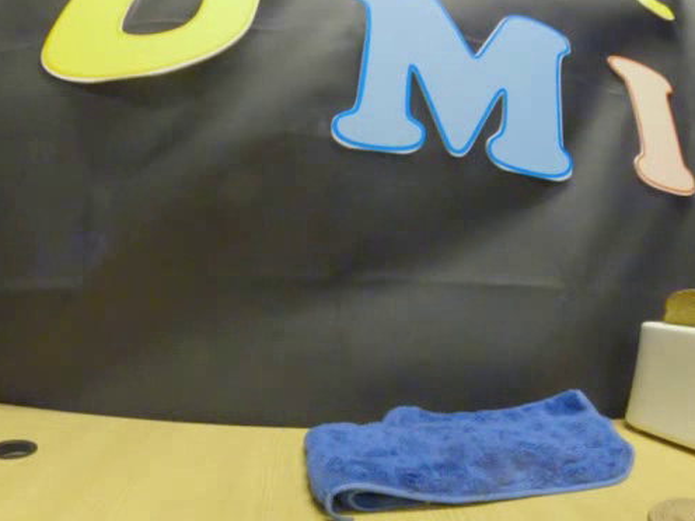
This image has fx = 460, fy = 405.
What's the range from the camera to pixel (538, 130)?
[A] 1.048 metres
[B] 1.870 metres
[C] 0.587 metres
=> [C] 0.587 metres
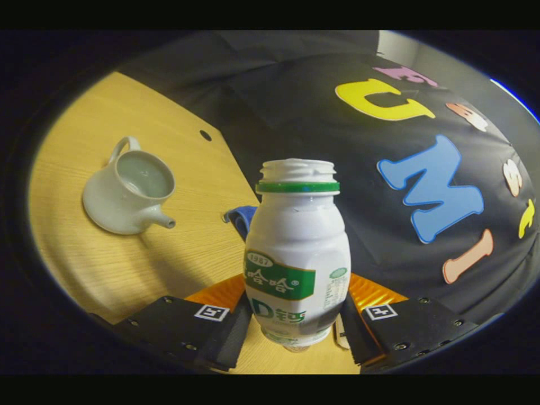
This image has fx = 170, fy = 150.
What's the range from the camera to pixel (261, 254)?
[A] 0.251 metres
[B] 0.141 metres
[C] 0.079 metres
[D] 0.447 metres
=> [C] 0.079 metres
